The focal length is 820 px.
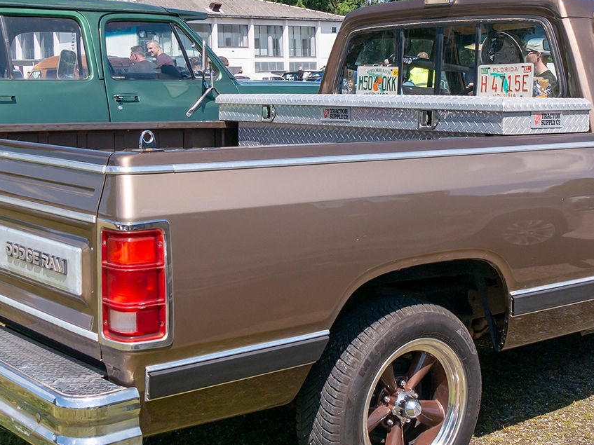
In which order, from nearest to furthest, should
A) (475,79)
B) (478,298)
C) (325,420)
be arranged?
(325,420)
(478,298)
(475,79)

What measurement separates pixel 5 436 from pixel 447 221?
2.29 meters

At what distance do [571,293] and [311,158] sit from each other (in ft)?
4.71

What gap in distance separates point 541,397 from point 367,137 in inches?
63.4

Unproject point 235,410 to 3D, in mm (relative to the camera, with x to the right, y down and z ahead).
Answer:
(-193, 603, 2704)

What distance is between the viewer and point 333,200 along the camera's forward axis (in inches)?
106

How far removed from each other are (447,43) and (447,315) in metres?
1.77

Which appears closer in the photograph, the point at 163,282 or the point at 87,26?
the point at 163,282

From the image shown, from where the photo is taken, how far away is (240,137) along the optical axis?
16.0ft

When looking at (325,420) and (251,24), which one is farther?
(251,24)

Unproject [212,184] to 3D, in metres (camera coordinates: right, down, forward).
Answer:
(-0.25, -0.11, 2.48)

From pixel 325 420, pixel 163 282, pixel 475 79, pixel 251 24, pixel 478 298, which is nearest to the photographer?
pixel 163 282

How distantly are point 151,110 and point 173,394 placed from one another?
4.70 meters

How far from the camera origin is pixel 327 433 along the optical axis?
9.38 feet

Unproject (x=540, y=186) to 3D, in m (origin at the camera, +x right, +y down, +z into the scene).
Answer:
(0.97, -0.14, 3.21)

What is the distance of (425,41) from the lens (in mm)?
4424

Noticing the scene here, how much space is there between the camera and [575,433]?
3.76 metres

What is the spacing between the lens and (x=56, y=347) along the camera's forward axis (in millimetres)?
2812

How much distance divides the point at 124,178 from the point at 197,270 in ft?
1.12

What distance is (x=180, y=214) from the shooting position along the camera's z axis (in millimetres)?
2413

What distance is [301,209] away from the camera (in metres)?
2.62

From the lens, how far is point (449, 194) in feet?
9.69

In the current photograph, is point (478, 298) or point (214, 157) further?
point (478, 298)
